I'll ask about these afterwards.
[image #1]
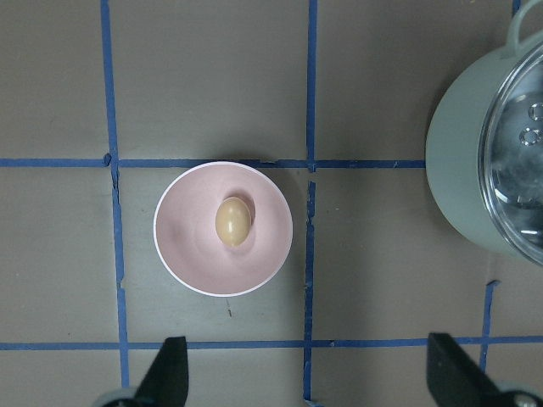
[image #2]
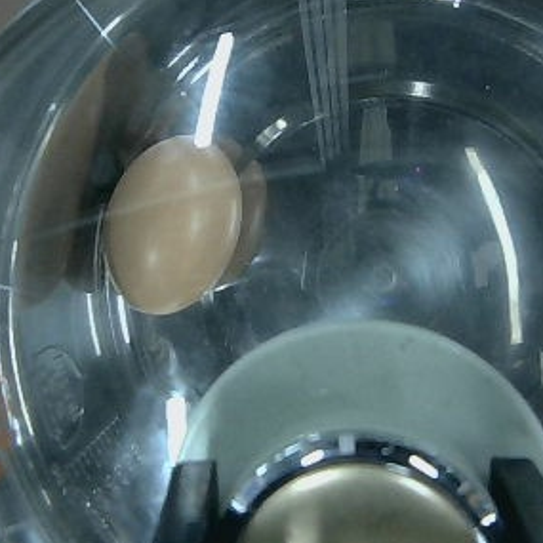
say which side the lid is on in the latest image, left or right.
Left.
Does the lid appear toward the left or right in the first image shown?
Right.
